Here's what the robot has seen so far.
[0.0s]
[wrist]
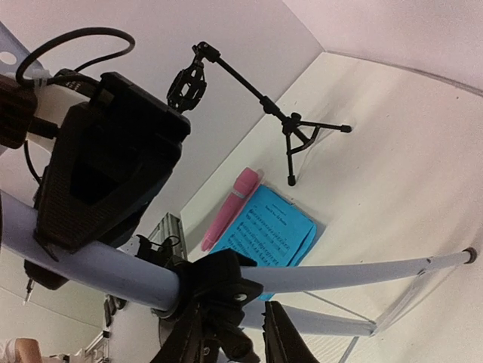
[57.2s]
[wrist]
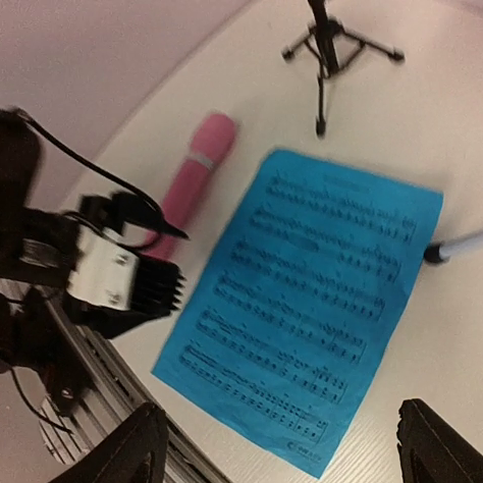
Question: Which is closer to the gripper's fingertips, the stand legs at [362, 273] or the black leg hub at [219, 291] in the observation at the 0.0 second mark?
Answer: black leg hub

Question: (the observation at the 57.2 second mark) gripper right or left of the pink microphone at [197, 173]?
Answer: right

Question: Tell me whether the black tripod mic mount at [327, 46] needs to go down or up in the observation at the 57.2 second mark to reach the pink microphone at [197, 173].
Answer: down

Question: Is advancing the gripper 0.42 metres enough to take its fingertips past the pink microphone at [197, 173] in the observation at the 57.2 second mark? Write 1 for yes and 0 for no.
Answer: 1

